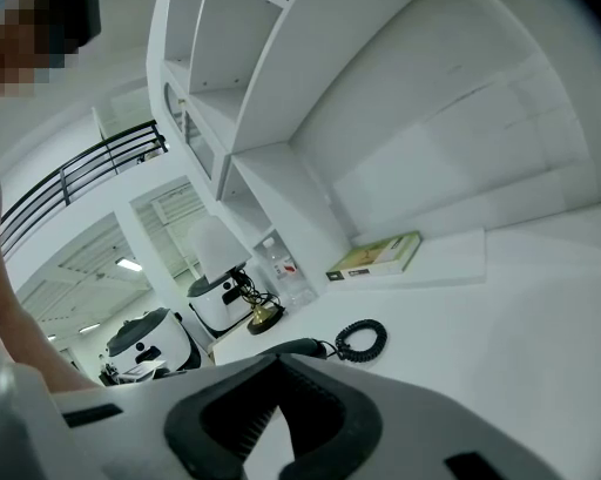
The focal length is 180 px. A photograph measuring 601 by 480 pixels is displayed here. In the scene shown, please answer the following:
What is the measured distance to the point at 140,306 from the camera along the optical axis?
9.749 ft

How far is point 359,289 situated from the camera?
388mm

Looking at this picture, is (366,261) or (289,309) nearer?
(366,261)

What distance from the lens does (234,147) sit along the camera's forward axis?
426 millimetres

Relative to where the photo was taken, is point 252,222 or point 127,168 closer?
point 252,222

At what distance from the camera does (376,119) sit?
371 millimetres

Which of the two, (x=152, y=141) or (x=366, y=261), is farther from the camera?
(x=152, y=141)

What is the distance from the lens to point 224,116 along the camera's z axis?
474mm

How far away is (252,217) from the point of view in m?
0.696

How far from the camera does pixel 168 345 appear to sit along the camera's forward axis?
2.376ft

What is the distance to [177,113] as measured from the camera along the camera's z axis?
0.538 meters

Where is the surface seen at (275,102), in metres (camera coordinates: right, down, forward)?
(-0.051, -0.315, 0.358)

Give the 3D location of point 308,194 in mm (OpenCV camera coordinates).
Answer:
(24, -140, 545)

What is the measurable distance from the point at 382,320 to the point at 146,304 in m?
4.827

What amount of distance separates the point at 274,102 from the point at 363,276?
445 millimetres

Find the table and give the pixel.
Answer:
(515, 336)

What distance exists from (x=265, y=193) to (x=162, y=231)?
281.0 cm

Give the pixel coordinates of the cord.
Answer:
[363,338]

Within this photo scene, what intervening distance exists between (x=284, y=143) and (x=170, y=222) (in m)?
2.541
